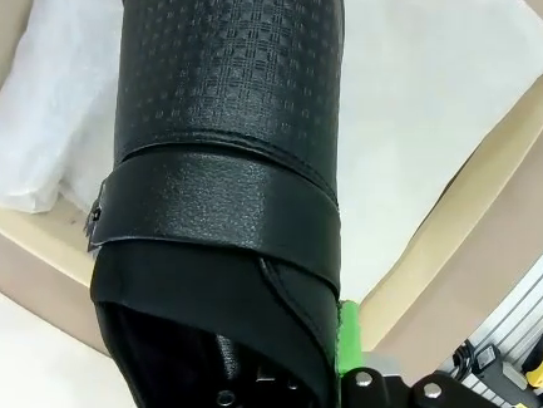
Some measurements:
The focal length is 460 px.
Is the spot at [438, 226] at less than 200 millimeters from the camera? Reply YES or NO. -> NO
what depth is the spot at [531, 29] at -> 236 millimeters
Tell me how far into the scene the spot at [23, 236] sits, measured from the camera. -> 313 millimeters
